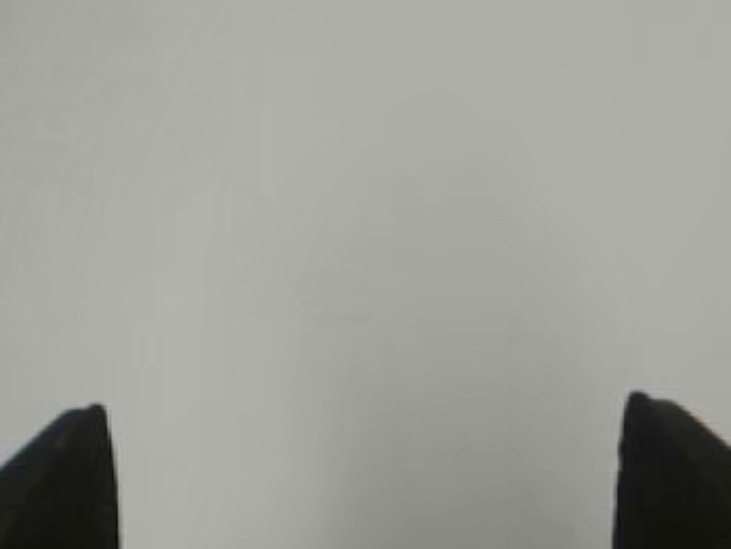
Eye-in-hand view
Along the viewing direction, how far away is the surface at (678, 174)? 16.4 inches from the camera.
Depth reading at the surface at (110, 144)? Somewhere near 17.2 inches.
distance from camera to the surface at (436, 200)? I'd say 16.3 inches.
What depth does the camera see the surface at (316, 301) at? That's 15.3 inches.
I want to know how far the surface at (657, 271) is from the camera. I'd estimate 15.4 inches.
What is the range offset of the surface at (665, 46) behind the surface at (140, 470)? The surface at (665, 46) is 4.0 inches farther back.
